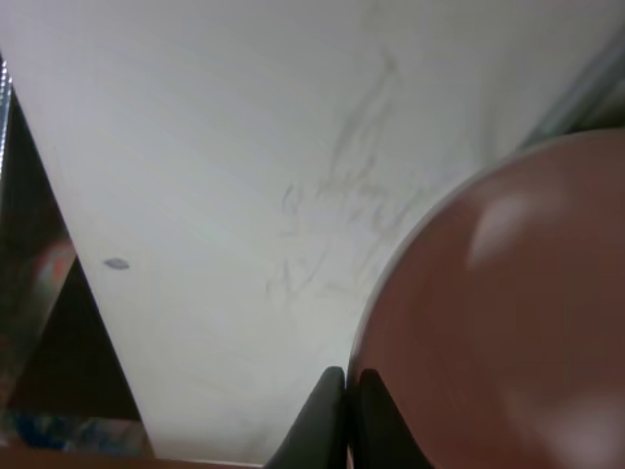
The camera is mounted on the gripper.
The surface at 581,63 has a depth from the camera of 187 mm.
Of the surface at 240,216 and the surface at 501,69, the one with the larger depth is the surface at 240,216.
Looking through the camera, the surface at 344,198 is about 280 mm away.
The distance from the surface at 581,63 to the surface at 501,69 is 36 mm.
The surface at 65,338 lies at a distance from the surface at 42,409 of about 203 mm.
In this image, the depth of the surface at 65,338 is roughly 1307 mm.
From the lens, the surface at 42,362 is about 1260 mm away.
